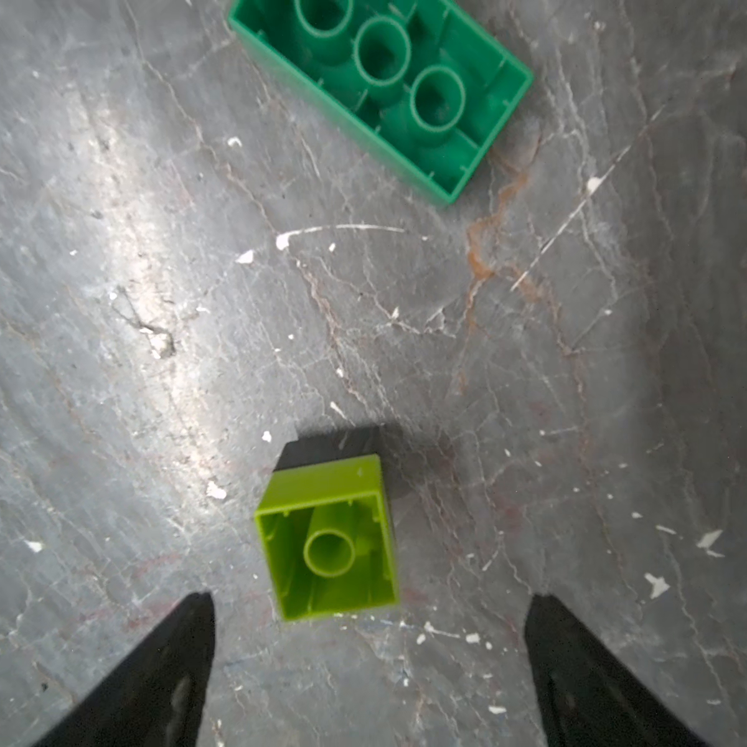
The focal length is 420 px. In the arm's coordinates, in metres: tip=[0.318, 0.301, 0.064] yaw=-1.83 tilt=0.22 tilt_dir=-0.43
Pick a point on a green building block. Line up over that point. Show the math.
Green building block: at (401, 68)
Going straight down, the gripper lands at: (378, 549)
Gap right in the image ≈ 0.004 m
Gap up in the image ≈ 0.112 m
Image right, in the arm's axes = (cos(yaw), sin(yaw)) = (cos(-1.83), sin(-1.83)) = (-0.256, -0.967)
Image up, in the arm's axes = (-sin(yaw), cos(yaw)) = (0.967, -0.256)
Move = gap right × image right + gap up × image up = 0.004 × (-0.256, -0.967) + 0.112 × (0.967, -0.256) = (0.107, -0.033) m
New position = tip + move = (0.318, 0.301) + (0.107, -0.033) = (0.425, 0.268) m
Distance to move = √(0.107² + (-0.033)²) = 0.112 m
Lined up before moving (within 0.02 m)? 0.112 ≥ 0.02, so no
